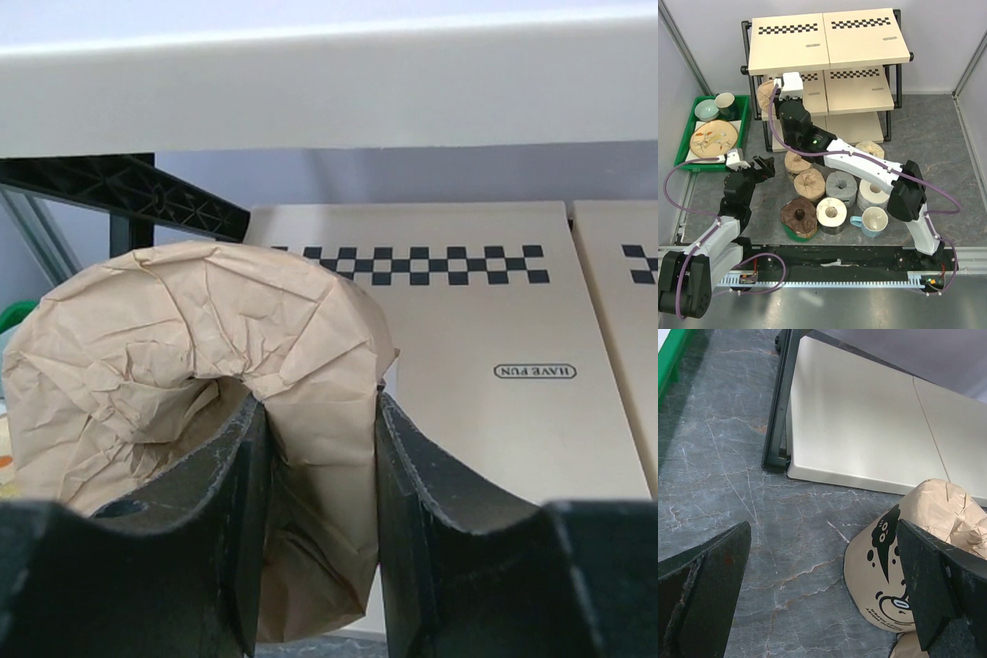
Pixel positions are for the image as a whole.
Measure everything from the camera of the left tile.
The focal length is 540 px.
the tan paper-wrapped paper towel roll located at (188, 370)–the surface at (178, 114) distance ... 5.8 cm
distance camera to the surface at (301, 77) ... 9.5 cm
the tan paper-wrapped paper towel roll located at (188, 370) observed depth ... 12.9 cm
